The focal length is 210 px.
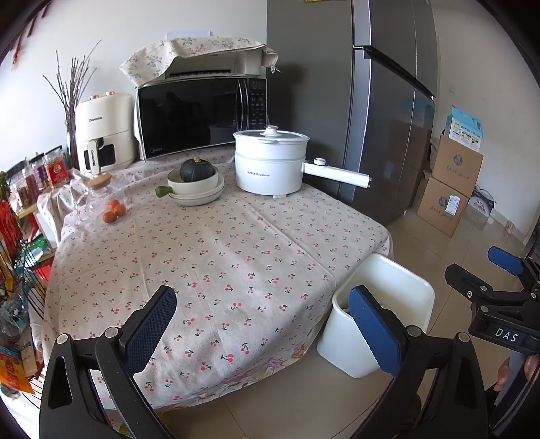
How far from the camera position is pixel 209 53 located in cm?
43.2

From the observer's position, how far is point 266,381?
44.2 centimetres

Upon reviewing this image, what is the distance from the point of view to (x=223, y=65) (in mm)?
575

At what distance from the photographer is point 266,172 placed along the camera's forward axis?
56.3 centimetres

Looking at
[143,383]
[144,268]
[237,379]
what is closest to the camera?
[143,383]

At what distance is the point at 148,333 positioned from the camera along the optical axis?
74 mm

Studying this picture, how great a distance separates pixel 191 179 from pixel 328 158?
0.500 meters

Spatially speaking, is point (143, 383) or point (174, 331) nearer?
point (143, 383)

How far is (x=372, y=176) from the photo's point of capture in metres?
0.693

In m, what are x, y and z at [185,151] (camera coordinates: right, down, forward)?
(-0.267, -0.258, 0.631)

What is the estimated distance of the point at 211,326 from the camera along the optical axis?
0.268 meters

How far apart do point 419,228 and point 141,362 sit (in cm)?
148.0

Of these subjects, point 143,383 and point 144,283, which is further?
point 144,283

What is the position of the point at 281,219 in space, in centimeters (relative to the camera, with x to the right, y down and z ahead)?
(4.5, -2.1, 51.3)

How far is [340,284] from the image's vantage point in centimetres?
36.0

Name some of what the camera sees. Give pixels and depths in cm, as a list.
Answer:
- cherry-print tablecloth (216, 257): 39.9 cm

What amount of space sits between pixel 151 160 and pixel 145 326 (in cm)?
69.5

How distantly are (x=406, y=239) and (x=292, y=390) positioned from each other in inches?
39.14
